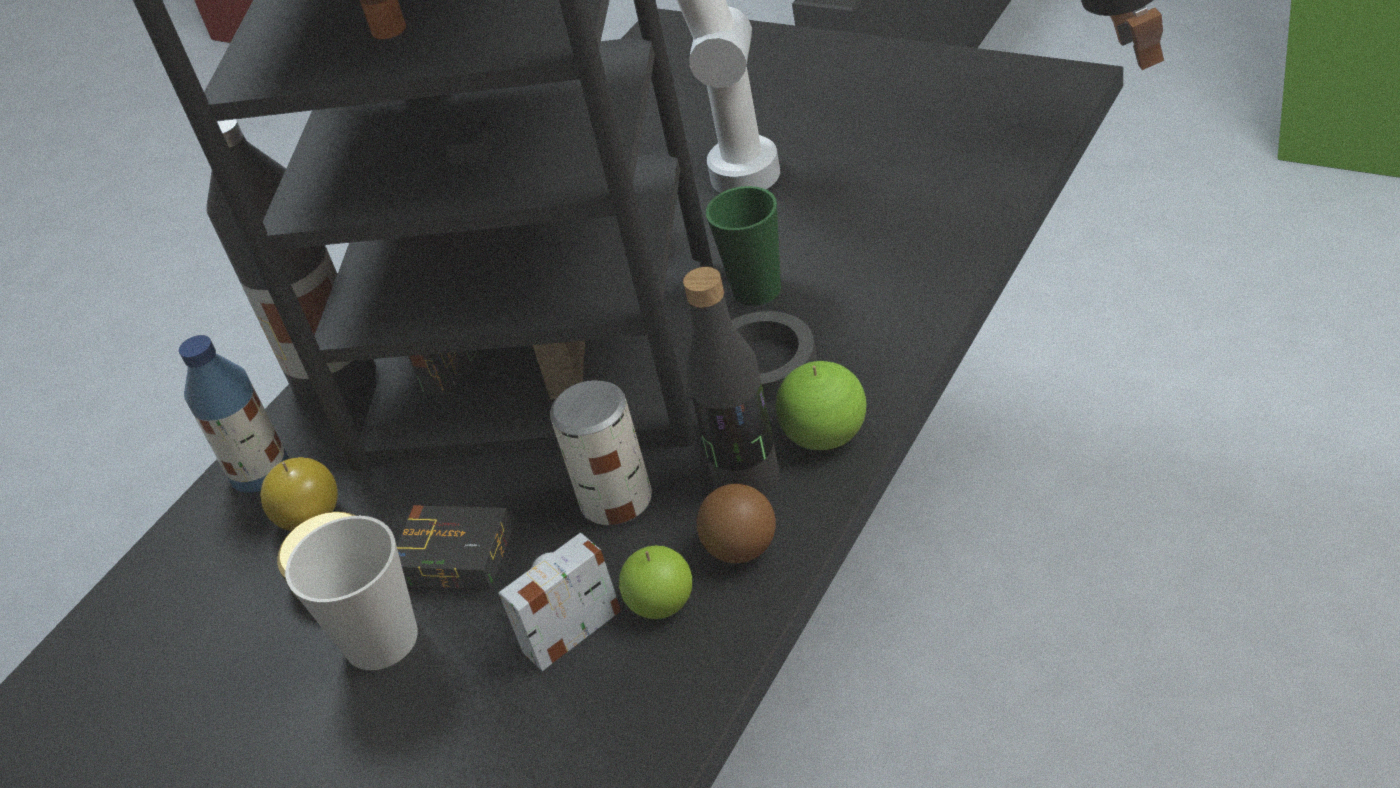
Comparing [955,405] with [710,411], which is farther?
[955,405]

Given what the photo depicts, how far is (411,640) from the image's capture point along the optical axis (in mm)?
1336

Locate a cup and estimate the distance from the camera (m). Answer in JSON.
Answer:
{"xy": [747, 242], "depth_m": 1.525}

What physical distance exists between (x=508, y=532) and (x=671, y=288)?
33.5 centimetres

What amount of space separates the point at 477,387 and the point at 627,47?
0.360m

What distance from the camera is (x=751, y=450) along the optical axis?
1357 millimetres

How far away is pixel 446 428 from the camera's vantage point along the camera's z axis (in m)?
1.513

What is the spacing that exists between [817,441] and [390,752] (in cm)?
44.6

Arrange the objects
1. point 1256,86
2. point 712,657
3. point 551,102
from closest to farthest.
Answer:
point 712,657 < point 551,102 < point 1256,86

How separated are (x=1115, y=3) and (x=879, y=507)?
963 mm

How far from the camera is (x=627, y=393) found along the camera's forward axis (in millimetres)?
1504

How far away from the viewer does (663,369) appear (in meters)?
1.395

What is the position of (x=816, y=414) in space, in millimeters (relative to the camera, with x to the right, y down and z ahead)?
(101, 18, 1375)

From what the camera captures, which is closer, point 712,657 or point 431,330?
point 712,657

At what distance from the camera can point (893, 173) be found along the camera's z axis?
5.617 feet

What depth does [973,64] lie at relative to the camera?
1.840 m

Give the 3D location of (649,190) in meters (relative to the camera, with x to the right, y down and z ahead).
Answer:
(-0.048, -0.195, 1.513)

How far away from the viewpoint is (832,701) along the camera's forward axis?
6.780 feet
